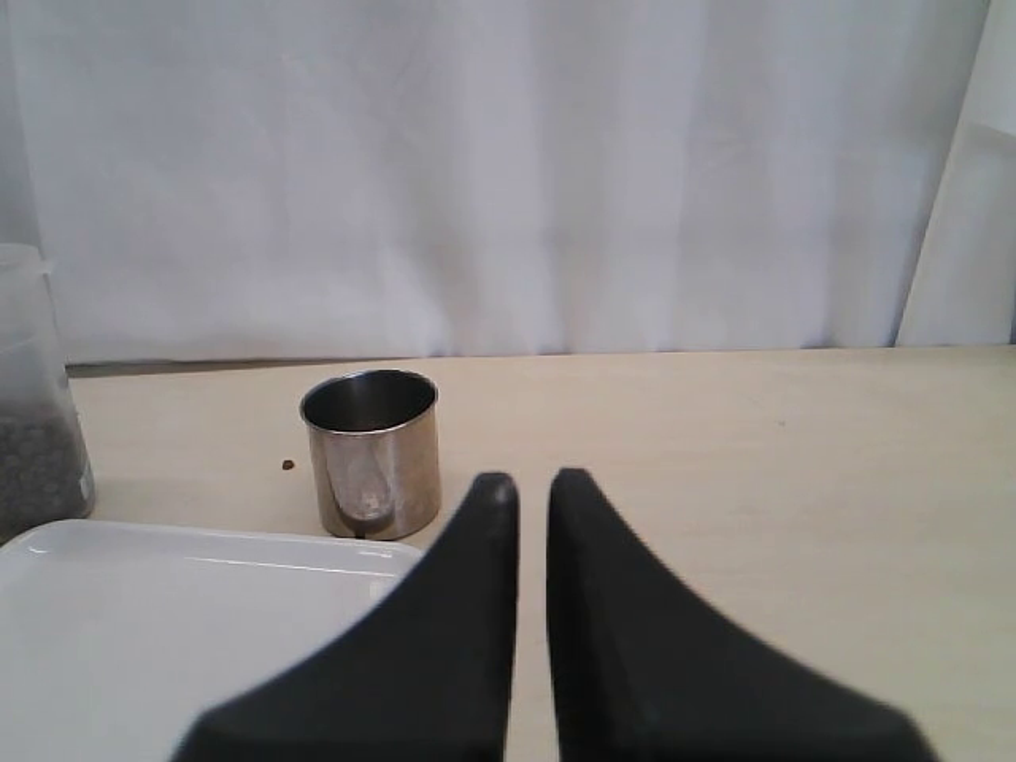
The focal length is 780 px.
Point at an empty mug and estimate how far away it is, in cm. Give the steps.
Position in the image: (369, 453)
Edge pixels: (311, 458), (437, 453)
Size in the image = sqrt((437 - 311)^2 + (458 - 453)^2) = 126 px
Actual size ≈ 7.7 cm
Depth = focal length * actual size / size in the image = 780 * 7.7 / 126 = 47.7 cm
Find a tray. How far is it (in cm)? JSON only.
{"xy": [161, 637], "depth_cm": 41.5}
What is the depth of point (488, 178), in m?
0.67
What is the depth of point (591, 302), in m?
0.72
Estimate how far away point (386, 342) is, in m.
0.74
